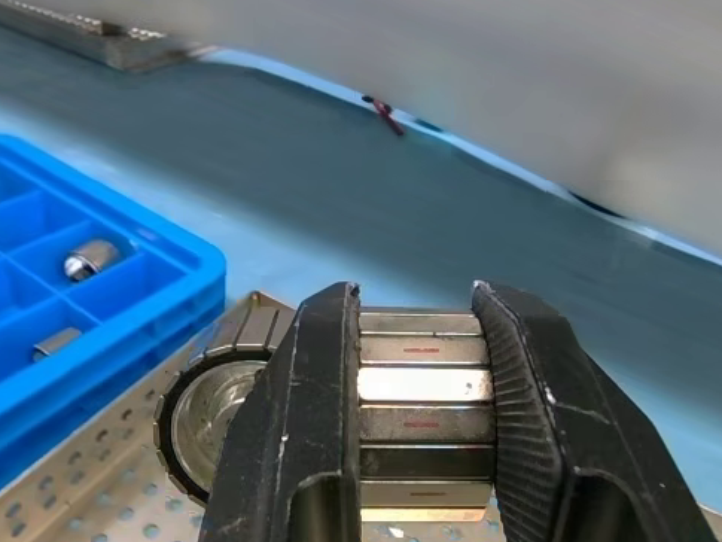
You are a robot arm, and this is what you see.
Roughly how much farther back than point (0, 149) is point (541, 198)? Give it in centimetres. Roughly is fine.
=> 18 centimetres
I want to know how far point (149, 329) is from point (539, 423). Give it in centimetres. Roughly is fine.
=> 25 centimetres
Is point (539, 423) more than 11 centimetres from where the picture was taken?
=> No
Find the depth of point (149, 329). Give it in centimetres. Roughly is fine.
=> 28 centimetres
